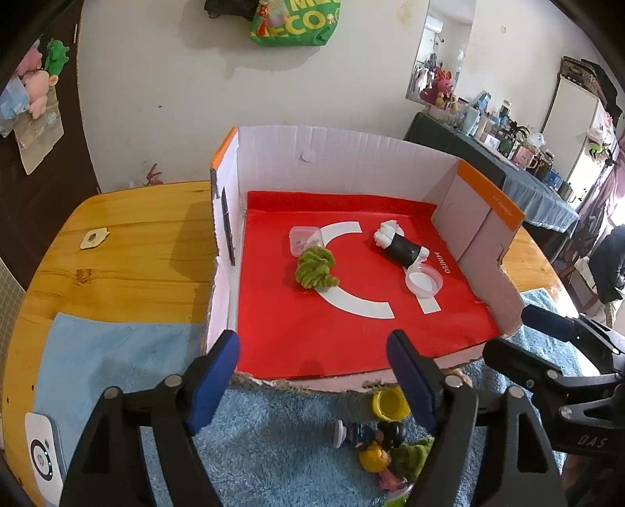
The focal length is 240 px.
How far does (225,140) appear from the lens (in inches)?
6.59

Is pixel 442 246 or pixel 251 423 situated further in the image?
pixel 442 246

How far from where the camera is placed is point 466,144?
2.391 feet

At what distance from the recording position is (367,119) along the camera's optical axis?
3.360 ft

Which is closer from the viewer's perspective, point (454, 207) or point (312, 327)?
point (312, 327)

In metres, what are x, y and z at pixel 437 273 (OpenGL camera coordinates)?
(0.134, -0.003, -0.233)

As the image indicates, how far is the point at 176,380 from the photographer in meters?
0.068

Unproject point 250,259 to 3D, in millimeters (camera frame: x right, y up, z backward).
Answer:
(-61, 11, -231)

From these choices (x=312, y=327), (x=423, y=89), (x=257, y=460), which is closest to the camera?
(x=257, y=460)

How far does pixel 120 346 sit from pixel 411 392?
21.7cm

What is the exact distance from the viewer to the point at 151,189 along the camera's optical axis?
0.312 metres

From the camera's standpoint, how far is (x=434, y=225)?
1.027 feet

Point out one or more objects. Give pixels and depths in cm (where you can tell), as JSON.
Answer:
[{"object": "small clear case", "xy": [305, 238]}, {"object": "round clear dish", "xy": [424, 280]}, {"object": "black-and-white roll", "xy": [398, 244], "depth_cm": 24.9}, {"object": "wooden table", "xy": [129, 242], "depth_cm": 23.5}, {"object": "green fuzzy toy", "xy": [316, 269], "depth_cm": 20.1}, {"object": "cluttered side table", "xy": [531, 188]}]

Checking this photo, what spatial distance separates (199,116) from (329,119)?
0.633 meters

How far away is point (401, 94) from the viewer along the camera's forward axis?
0.920 m

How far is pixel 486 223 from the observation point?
0.724 ft

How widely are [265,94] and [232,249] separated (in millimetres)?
1030

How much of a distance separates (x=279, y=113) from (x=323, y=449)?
120.3 centimetres
